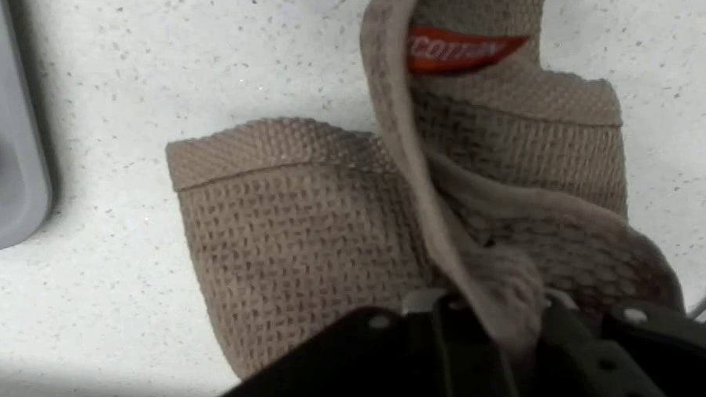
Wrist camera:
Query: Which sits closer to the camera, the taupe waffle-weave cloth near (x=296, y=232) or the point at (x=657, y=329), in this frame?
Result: The point at (x=657, y=329) sits closer.
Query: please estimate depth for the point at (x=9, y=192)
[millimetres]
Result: The depth is 315 millimetres.
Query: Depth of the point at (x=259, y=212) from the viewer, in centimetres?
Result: 16.1 centimetres, roughly.
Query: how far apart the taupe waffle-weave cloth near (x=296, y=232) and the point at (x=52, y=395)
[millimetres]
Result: Approximately 390 millimetres.
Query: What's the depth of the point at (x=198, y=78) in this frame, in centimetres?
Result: 28.2 centimetres.
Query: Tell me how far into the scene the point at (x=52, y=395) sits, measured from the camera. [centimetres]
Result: About 44.8 centimetres from the camera.
